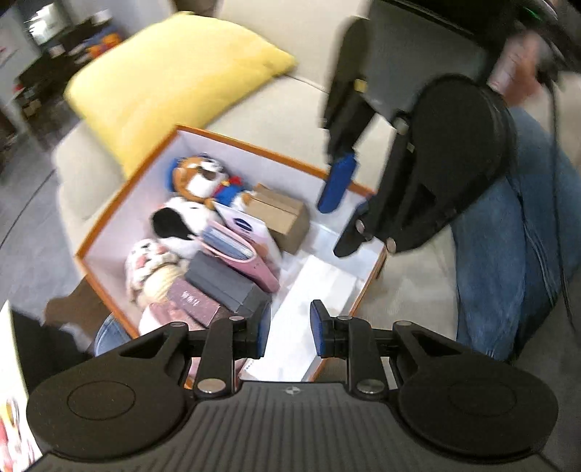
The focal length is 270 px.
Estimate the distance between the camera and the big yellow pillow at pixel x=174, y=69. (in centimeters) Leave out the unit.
36.4
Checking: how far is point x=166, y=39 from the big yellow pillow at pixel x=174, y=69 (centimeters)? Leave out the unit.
9.9
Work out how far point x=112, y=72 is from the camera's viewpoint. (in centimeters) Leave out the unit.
33.1
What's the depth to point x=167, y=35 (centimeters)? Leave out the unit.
36.7
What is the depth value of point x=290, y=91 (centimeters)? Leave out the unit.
35.7
